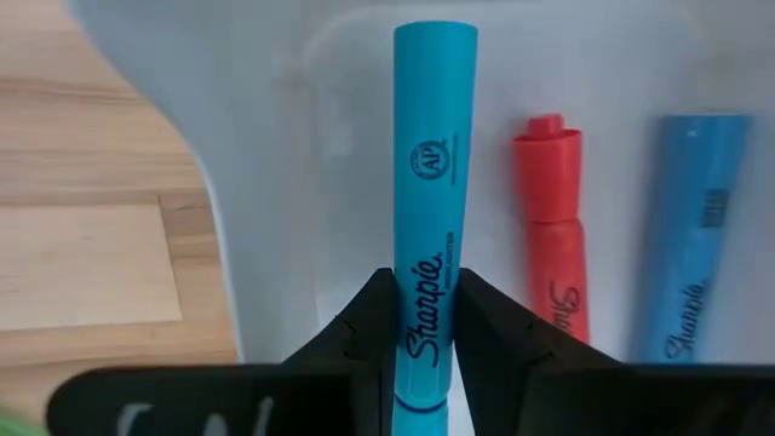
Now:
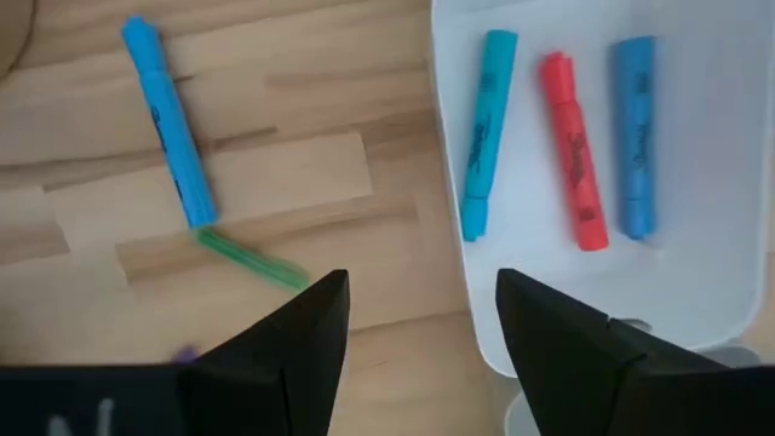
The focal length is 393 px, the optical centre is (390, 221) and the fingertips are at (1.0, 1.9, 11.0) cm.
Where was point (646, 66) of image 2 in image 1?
[724, 175]
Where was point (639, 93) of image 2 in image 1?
[706, 228]
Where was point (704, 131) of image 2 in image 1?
out of view
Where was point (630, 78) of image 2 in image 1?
[692, 192]
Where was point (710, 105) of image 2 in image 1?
out of view
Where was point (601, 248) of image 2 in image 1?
out of view
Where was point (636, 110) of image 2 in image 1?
[693, 260]
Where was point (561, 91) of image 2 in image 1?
[553, 200]
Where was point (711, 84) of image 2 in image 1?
out of view
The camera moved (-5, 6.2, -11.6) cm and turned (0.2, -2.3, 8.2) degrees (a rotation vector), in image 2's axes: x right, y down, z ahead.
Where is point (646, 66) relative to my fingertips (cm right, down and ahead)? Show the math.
In image 1: (724, 175)
Lens distortion: small
Corrected for the turn = (724, 175) rotated by (-0.2, 2.3, -8.2) degrees = (741, 125)
Shift in x = 741 - 646 = 95 px
Pixels from centre = 741 - 390 = 351 px
Depth = (focal length * move right - pixels from centre * move ahead) / shift = (393 * (-5) - 351 * (-11.6)) / 95 = (-1965 - (-4071.6)) / 95 = 2106.6 / 95 = 22.2 cm
Right of the camera ~ 14.6 cm
Down from the camera ~ -8.9 cm
Offset = (right, down, depth) - fingertips = (14.6, -8.9, 22.2) - (1.0, 1.9, 11.0) = (13.6, -10.8, 11.2) cm
Would closing now pinch that exact spot? no
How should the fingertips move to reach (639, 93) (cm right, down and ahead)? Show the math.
In image 1: (706, 228)
Lens distortion: small
Corrected for the turn = (706, 228) rotated by (-0.2, 2.3, -8.2) degrees = (731, 182)
Shift in x = 731 - 639 = 92 px
Pixels from centre = 731 - 390 = 341 px
Depth = (focal length * move right - pixels from centre * move ahead) / shift = (393 * (-5) - 341 * (-11.6)) / 92 = (-1965 - (-3955.6)) / 92 = 1990.6 / 92 = 21.6 cm
Right of the camera ~ 13.8 cm
Down from the camera ~ -7.1 cm
Offset = (right, down, depth) - fingertips = (13.8, -7.1, 21.6) - (1.0, 1.9, 11.0) = (12.8, -9.0, 10.6) cm
Would closing now pinch that exact spot? no
